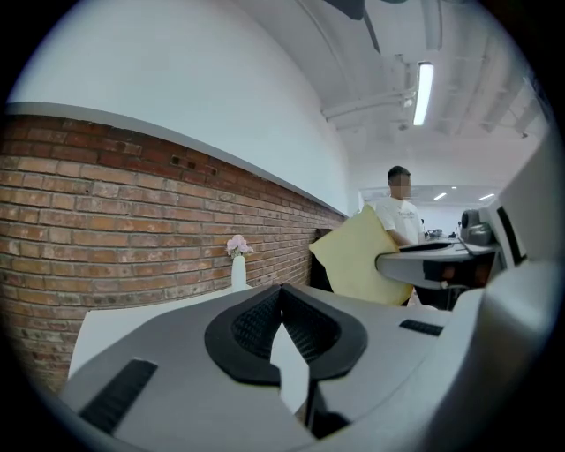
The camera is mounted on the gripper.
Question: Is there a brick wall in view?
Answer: Yes, on the left.

Question: What distance separates the surface at (333,177) from the camera? Report lengths in centimetres. Round it. Spell it out.
Answer: One hundred seventy-three centimetres

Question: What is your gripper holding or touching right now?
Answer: My gripper doesn't appear to be holding anything.

Question: Give me the depth of the spot at (357,261). Report lengths in centimetres. Round it. Spell it out.
Answer: Sixteen centimetres

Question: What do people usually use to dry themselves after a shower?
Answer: A towel

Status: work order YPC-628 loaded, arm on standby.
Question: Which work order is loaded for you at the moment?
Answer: The loaded work order is YPC-628.

Question: What depth does the camera see the surface at (367,115) at? Report lengths in centimetres. Round it. Spell it out.
Answer: One hundred sixty-three centimetres

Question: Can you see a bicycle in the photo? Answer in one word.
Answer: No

